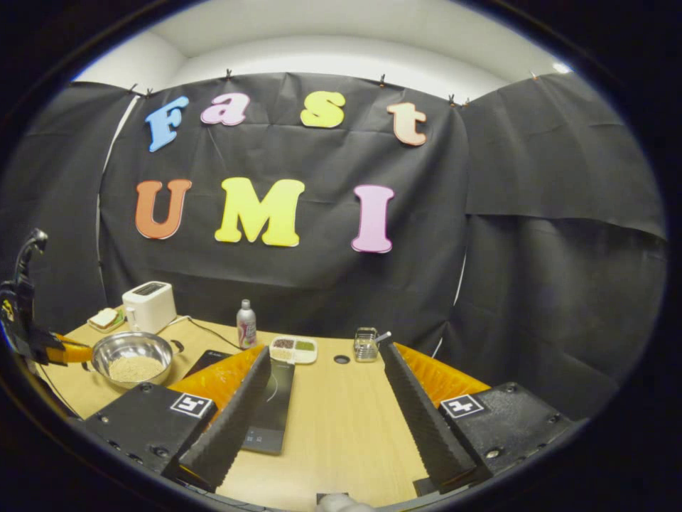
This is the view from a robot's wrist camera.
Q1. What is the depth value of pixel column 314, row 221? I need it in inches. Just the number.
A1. 35.4

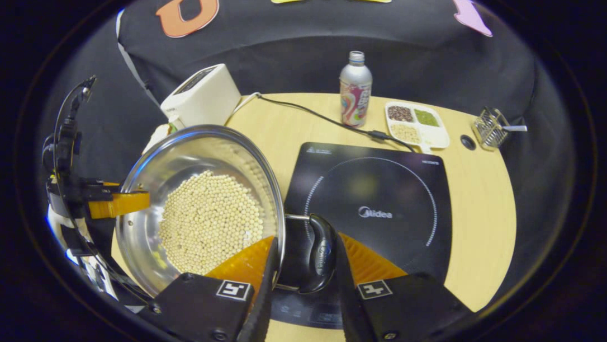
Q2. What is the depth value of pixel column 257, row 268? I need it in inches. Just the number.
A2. 3.7

